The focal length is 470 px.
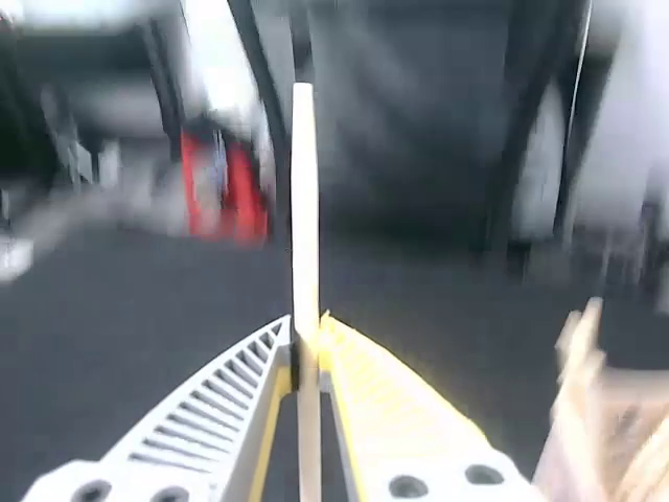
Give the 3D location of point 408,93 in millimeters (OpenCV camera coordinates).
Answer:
(117, -208, 655)

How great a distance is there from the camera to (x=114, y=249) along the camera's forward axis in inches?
22.27

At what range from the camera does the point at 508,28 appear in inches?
23.12

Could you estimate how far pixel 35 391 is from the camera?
0.40 meters

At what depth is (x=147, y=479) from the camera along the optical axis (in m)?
0.07

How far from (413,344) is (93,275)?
1.159 ft

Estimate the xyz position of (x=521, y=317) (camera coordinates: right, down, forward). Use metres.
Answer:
(0.191, 0.070, 0.460)

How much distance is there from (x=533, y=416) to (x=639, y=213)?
134.9 cm

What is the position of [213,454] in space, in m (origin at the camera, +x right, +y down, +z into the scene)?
(-0.019, 0.035, 0.081)

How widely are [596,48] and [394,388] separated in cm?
145.5

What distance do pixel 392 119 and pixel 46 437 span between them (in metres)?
0.55

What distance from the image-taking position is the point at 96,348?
1.447 feet

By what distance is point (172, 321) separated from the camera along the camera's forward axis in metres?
0.47

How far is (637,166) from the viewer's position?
54.34 inches

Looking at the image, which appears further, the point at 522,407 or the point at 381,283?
the point at 381,283

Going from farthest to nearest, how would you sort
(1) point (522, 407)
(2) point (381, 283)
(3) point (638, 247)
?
(3) point (638, 247) → (2) point (381, 283) → (1) point (522, 407)

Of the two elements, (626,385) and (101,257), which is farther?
(101,257)

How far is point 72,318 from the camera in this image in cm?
47.3

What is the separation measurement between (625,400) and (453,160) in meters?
0.54

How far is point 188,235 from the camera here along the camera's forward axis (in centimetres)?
58.5

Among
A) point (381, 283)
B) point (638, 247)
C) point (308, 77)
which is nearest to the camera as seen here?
point (381, 283)

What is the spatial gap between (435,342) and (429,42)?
1.279 ft
